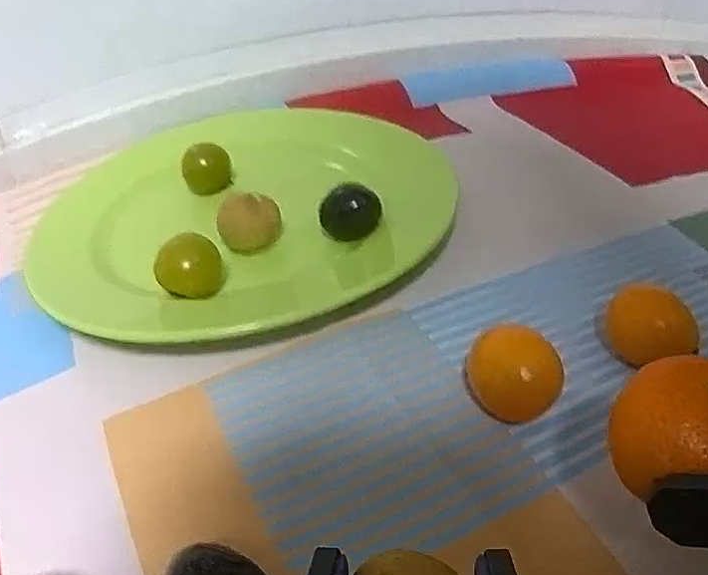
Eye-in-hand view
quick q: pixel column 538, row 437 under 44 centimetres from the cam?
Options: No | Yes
Yes
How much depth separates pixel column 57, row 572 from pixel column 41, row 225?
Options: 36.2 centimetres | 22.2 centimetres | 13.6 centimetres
13.6 centimetres
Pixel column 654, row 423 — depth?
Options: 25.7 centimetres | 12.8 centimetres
12.8 centimetres
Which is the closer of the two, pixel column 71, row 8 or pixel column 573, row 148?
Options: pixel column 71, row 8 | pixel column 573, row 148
pixel column 71, row 8
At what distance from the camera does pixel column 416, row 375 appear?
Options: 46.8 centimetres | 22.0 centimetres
22.0 centimetres
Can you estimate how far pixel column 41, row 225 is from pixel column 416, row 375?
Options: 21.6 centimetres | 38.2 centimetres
21.6 centimetres
